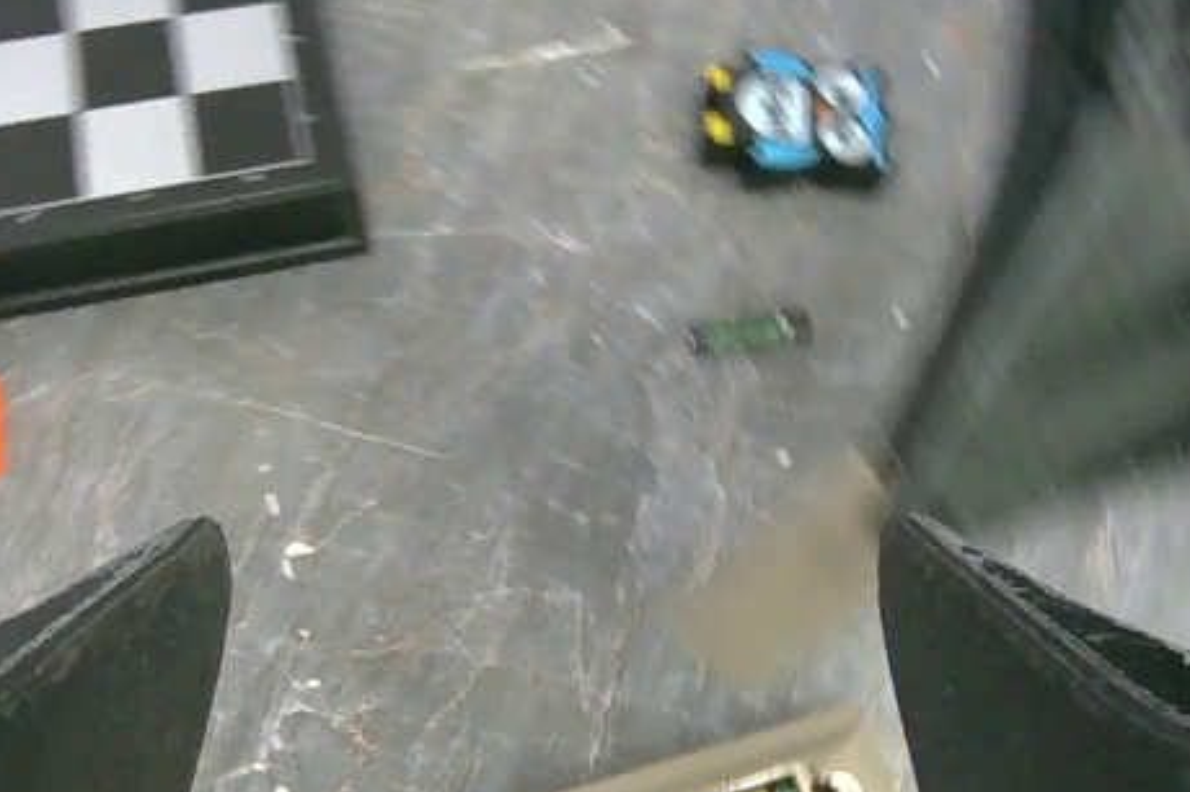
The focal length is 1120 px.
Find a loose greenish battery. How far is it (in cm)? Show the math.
Pixel: (754, 330)
Edge pixels: (691, 345), (811, 323)
Size in pixels = sqrt((811 - 691)^2 + (345 - 323)^2) = 122 px
Actual size ≈ 4.2 cm
Distance = focal length * actual size / size in pixels = 1120 * 4.2 / 122 = 38.6 cm
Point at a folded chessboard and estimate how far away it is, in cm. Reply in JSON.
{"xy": [73, 14], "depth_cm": 38.6}
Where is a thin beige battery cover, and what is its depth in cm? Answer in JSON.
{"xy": [782, 586], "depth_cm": 20.7}
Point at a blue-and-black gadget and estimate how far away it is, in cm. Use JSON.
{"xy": [792, 120], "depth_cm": 40.9}
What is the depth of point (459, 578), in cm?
34.8
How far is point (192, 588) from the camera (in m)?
0.133
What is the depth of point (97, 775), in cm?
10.6
